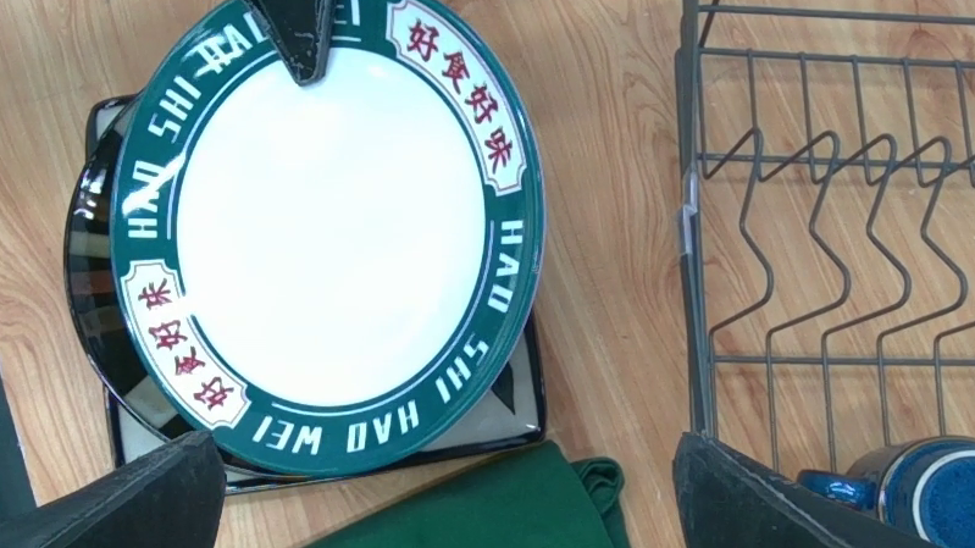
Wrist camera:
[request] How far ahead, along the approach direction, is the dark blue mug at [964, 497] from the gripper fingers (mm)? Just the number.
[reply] 77
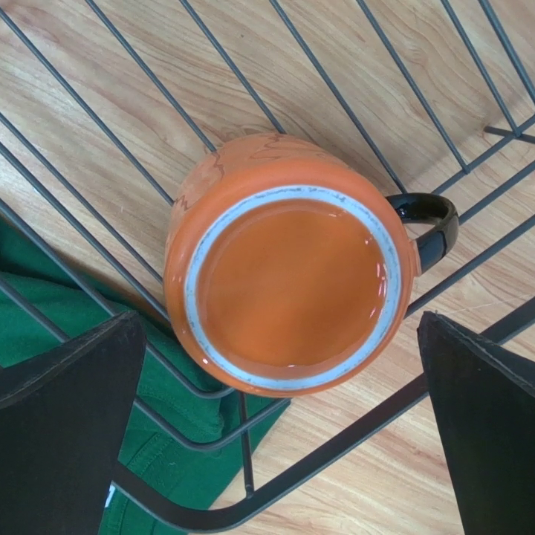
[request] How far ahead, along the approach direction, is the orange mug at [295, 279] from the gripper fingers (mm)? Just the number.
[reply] 11
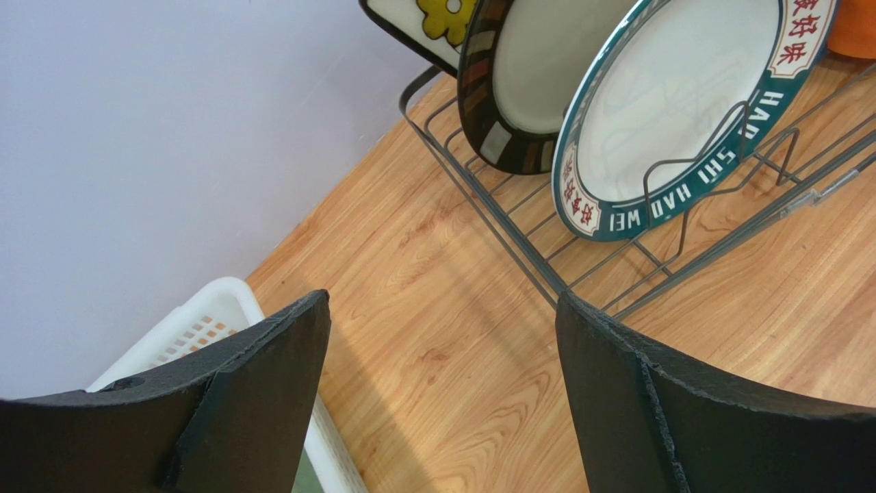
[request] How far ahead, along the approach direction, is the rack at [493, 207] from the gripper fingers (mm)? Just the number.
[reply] 219
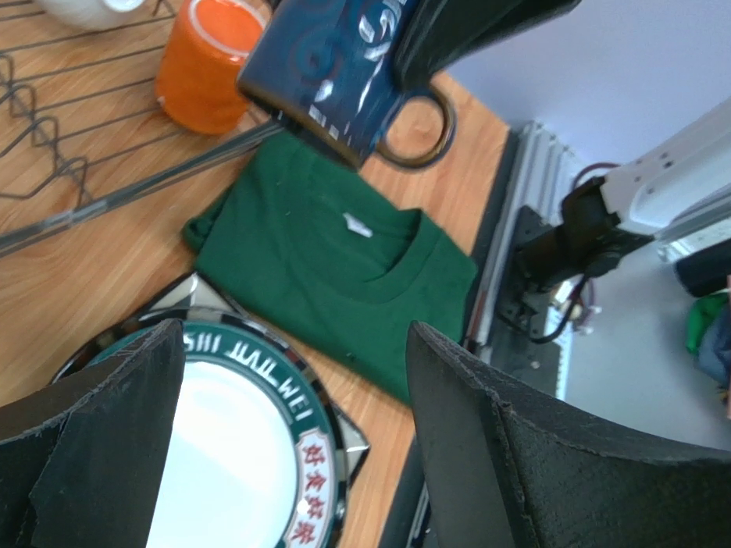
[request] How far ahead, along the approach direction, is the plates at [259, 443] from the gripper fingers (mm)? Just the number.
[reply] 60
